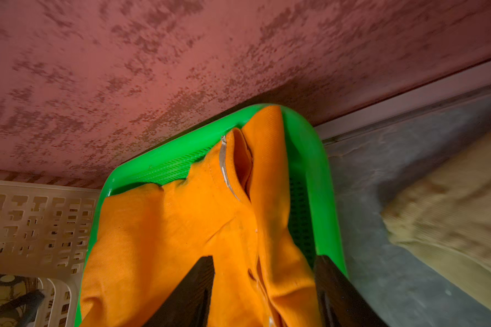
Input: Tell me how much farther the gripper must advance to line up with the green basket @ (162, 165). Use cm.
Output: around 15.2cm
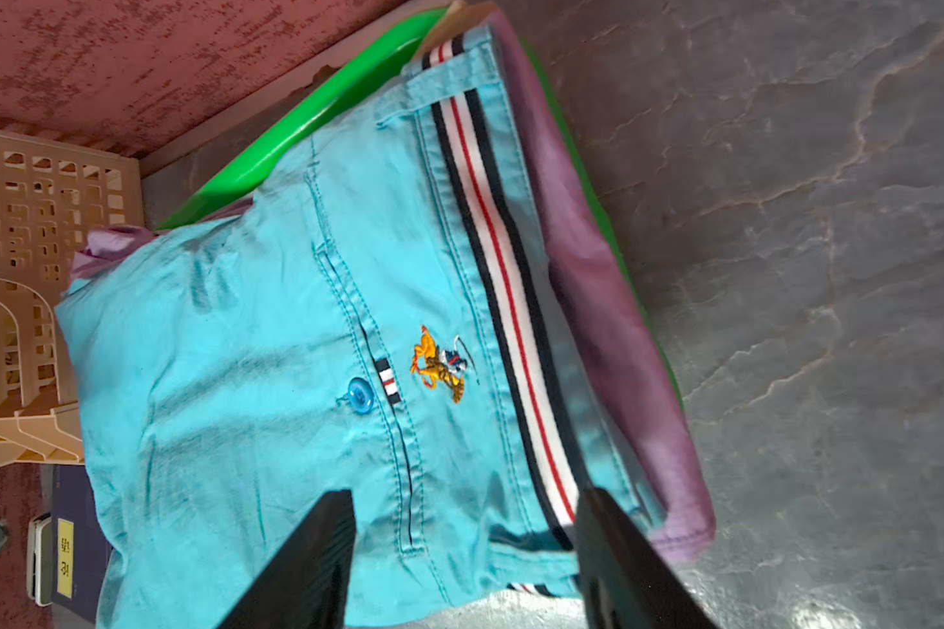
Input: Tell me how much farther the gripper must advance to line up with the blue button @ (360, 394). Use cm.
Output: around 10.1cm
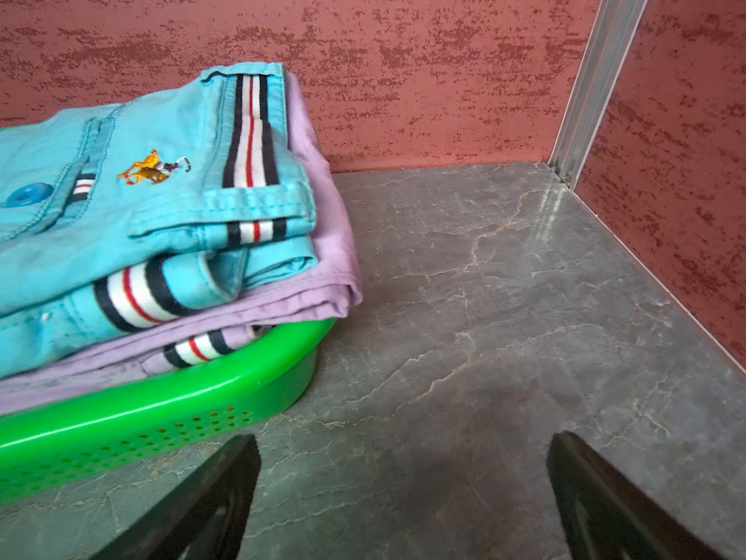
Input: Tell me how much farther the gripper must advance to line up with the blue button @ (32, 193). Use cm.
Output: around 8.7cm
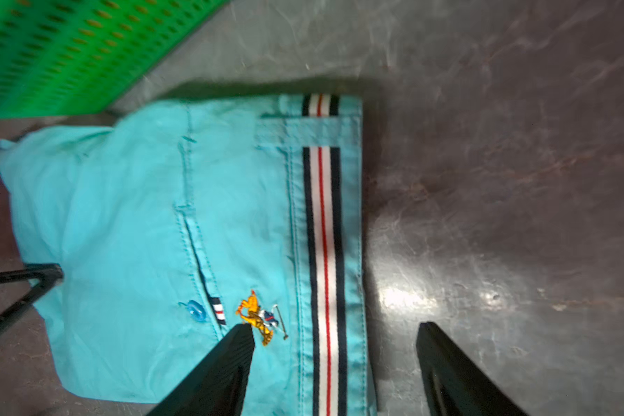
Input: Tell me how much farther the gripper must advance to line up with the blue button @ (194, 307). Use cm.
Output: around 5.8cm
